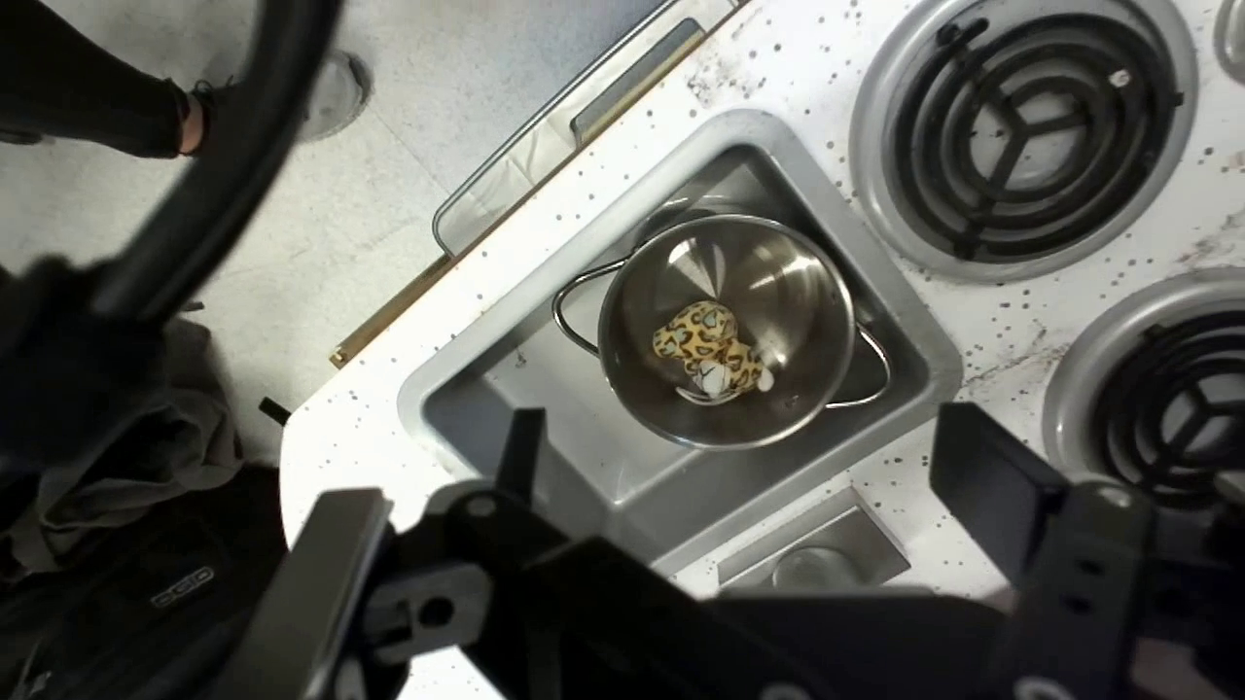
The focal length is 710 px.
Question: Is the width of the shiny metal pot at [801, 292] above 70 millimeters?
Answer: yep

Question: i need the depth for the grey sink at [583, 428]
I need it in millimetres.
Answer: about 427 millimeters

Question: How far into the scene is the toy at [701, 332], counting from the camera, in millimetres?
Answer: about 367 millimeters

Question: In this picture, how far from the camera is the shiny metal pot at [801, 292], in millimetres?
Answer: about 347 millimeters

